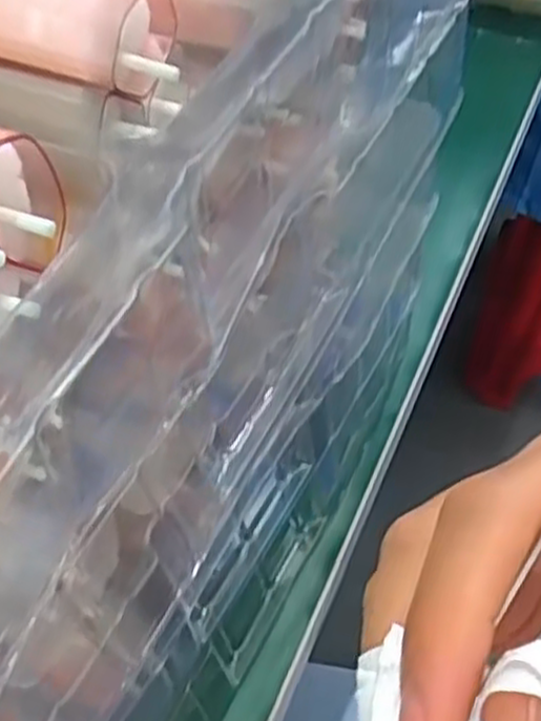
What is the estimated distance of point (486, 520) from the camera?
135mm

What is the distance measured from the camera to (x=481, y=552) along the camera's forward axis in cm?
13.3

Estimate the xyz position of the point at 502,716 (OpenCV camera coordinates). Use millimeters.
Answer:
(36, 54, 115)

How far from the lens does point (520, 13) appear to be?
539 millimetres

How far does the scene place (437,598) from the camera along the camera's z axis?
0.131 metres

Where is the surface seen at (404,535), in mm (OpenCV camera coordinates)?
(26, 34, 152)

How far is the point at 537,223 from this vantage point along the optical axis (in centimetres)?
111.4

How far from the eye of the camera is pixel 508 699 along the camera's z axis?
0.376ft

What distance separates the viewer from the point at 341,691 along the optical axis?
403 millimetres

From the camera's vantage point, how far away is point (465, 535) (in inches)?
5.30

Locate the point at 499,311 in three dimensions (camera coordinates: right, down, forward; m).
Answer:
(0.321, -0.056, 1.190)

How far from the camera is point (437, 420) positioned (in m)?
1.203
